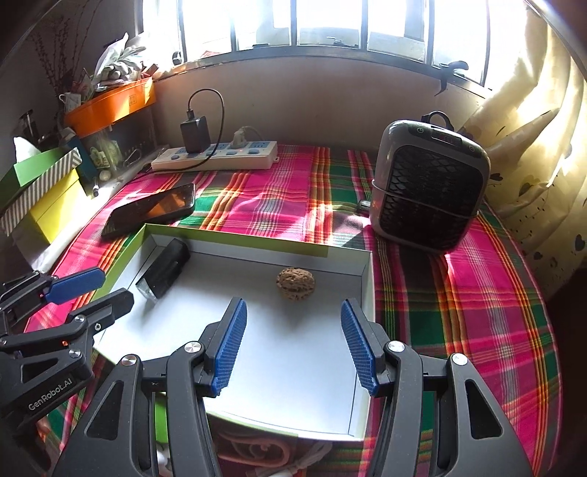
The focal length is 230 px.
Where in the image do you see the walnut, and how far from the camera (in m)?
(295,283), 0.173 m

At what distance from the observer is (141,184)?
0.366 m

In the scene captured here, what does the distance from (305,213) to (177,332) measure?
19.5 cm

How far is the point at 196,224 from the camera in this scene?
10.46 inches

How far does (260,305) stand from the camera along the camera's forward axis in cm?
18.7

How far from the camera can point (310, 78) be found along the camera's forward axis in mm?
360

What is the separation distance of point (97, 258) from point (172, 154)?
0.262 meters

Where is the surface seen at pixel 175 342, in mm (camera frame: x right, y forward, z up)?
(-98, 160, -81)

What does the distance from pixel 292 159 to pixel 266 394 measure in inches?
14.43

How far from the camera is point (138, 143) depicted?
44.0 cm

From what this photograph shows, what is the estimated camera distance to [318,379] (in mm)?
143

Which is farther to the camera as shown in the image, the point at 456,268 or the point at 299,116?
the point at 299,116

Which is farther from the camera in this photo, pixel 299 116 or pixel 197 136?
pixel 299 116

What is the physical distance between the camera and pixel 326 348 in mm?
160

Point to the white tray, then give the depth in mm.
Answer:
[332, 270], 204 mm

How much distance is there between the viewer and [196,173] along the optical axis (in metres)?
0.369

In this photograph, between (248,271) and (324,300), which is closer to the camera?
(324,300)

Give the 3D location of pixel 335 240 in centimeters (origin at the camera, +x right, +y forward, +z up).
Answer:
(4.7, 24.2, 0.6)

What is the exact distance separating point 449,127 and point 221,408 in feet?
1.094
